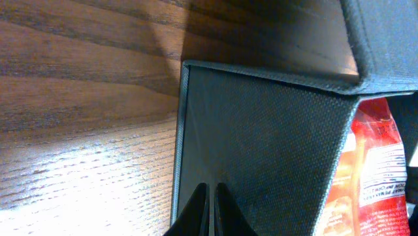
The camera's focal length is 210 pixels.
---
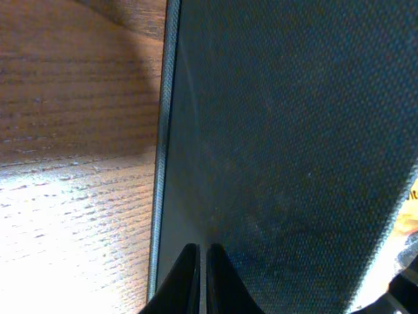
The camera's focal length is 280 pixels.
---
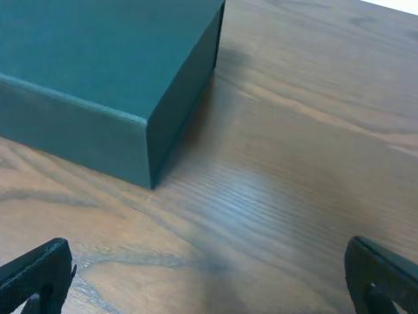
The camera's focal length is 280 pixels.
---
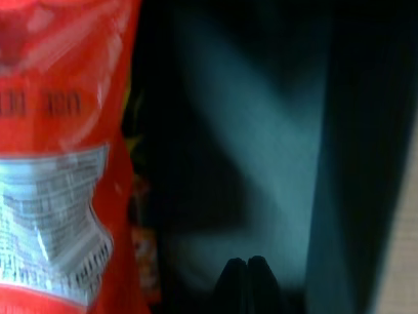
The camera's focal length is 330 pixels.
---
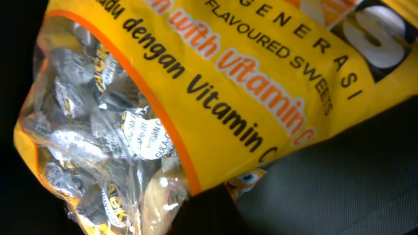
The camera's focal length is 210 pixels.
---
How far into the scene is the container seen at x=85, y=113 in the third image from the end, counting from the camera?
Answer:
Depth: 17.9 cm.
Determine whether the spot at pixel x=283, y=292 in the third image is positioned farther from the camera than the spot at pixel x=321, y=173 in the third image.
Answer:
No.
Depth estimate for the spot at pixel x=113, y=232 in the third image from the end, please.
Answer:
About 20.9 cm from the camera.
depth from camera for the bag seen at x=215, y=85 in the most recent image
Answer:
That's 7.0 cm.
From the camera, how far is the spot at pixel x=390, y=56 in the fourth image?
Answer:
Close to 12.8 cm.
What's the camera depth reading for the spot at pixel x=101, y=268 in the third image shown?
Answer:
The spot at pixel x=101, y=268 in the third image shown sits about 19.4 cm away.
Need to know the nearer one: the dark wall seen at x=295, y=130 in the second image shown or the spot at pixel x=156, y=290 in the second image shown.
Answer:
Pretty sure it's the dark wall seen at x=295, y=130 in the second image shown.
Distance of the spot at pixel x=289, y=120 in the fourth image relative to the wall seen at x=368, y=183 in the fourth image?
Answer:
4.8 cm
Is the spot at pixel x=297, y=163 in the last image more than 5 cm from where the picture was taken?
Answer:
Yes.
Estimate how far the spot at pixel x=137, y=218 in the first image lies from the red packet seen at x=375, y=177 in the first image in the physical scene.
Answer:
That's roughly 13.3 cm.
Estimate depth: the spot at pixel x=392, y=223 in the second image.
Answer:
That's 5.7 cm.
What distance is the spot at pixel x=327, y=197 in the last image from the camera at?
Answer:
11.2 cm or so.
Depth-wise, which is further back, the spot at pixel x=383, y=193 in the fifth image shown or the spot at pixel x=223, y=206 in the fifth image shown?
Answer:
The spot at pixel x=383, y=193 in the fifth image shown is further.
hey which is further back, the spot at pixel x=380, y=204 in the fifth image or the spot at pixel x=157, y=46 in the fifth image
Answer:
That's the spot at pixel x=380, y=204 in the fifth image.
